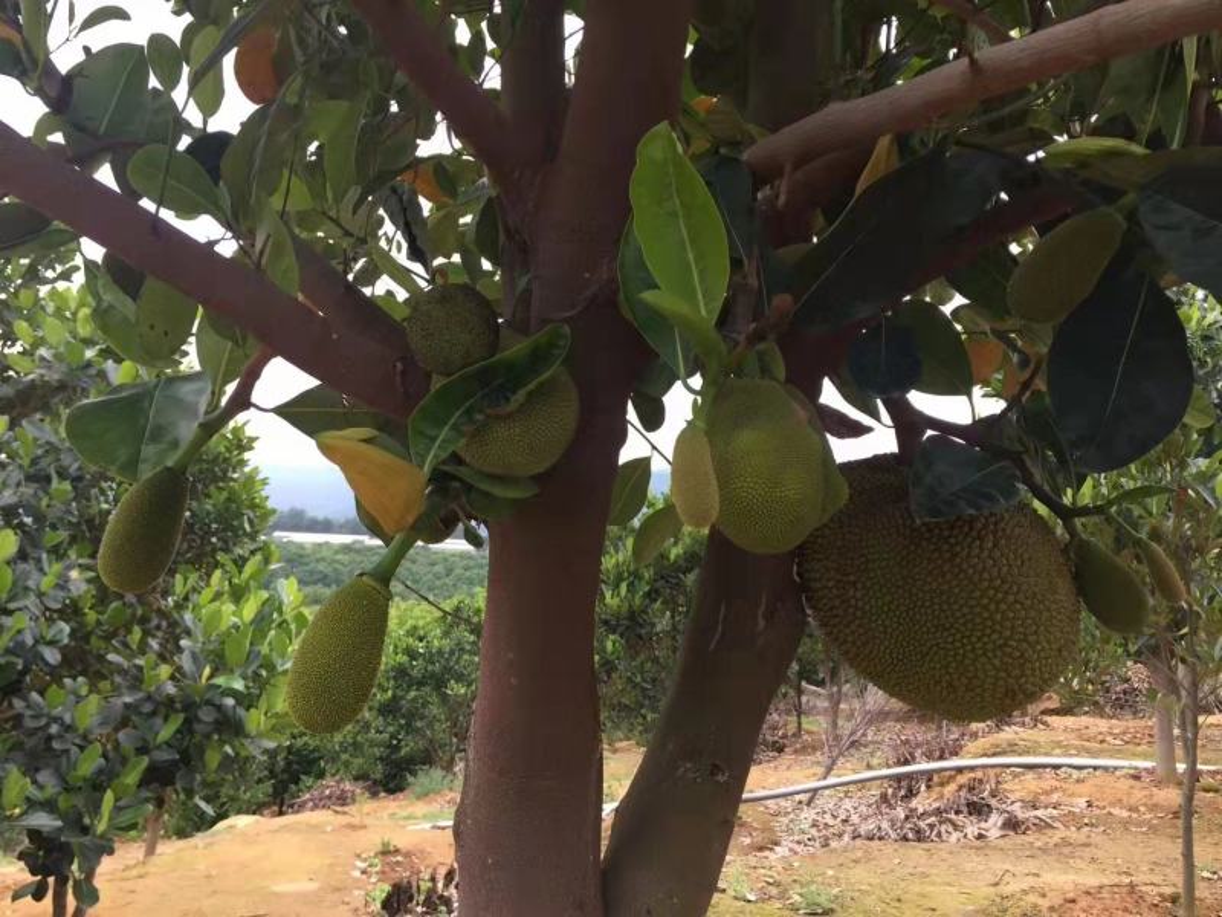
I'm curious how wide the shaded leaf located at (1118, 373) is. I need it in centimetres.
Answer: 11.6 centimetres
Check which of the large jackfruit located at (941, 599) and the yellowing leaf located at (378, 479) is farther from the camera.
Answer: the large jackfruit
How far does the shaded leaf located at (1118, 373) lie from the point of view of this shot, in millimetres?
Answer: 1153 millimetres
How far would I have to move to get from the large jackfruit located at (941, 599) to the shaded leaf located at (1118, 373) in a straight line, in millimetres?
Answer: 354 millimetres
